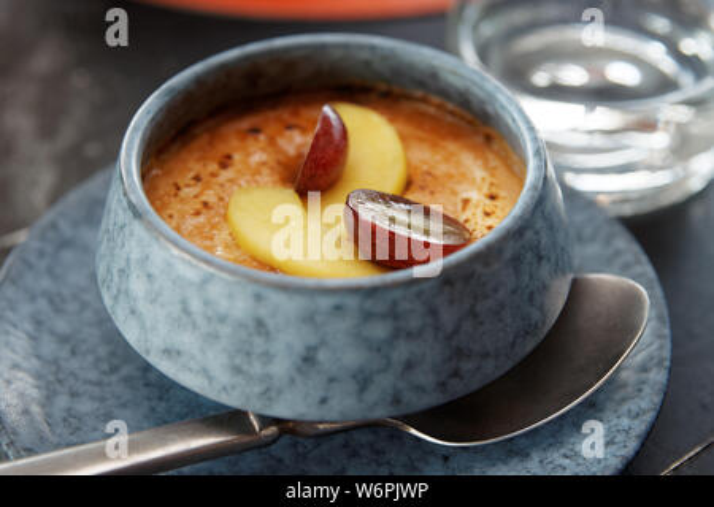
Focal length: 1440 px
what length is the baked custard dessert near (333, 182)
A: 12 centimeters
B: 18 centimeters
C: 26 centimeters
D: 8 centimeters
Answer: D
how wide would u say the blue speckled ceramic bowl near (330, 316) is
A: 3 centimeters
B: 9 centimeters
C: 16 centimeters
D: 5 centimeters
Answer: B
How far away does the baked custard dessert near (333, 182) sit from the point where this was shot?
A: 32 centimeters
B: 20 centimeters
Answer: A
